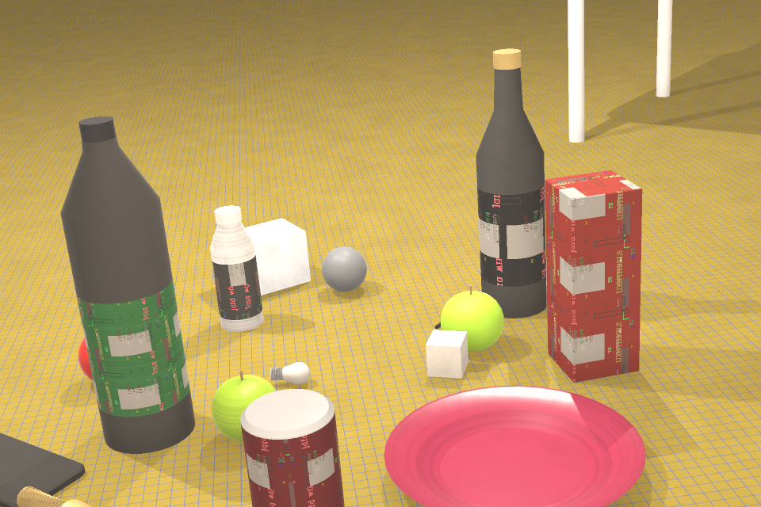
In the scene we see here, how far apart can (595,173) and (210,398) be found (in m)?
0.455

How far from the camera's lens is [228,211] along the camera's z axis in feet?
3.880

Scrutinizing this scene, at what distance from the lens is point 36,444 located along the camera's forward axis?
100.8cm

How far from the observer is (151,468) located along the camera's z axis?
0.951 m

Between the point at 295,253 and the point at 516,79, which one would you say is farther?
the point at 295,253

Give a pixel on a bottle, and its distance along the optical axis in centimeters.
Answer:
(235, 272), 119.1 centimeters

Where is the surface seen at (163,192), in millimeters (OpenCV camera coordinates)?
(-371, -105, 1772)

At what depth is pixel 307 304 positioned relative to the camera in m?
1.277

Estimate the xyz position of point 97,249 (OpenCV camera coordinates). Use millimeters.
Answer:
(-246, -3, 903)

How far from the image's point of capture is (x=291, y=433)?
2.559 feet

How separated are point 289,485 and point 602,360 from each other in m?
0.390

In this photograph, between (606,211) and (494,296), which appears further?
(494,296)

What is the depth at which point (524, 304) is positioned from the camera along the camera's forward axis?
1189 millimetres

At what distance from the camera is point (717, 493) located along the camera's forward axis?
852 millimetres

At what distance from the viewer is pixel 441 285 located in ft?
4.269

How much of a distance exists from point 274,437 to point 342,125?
1.399m

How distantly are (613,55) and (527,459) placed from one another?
6.117ft

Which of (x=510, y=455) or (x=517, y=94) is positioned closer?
(x=510, y=455)
